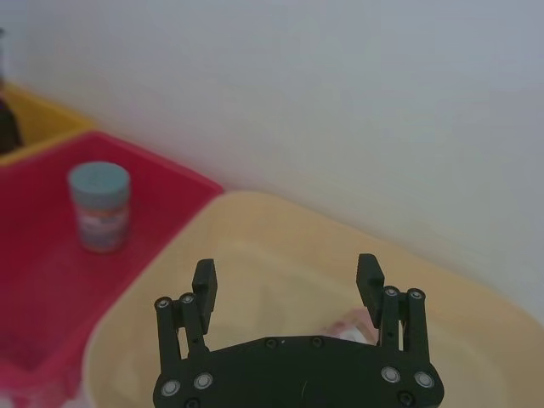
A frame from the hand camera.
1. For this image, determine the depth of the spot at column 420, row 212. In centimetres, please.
33.1 cm
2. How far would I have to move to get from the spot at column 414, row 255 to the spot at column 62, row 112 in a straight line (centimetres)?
43.0 cm
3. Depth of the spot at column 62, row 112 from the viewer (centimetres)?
39.5 cm
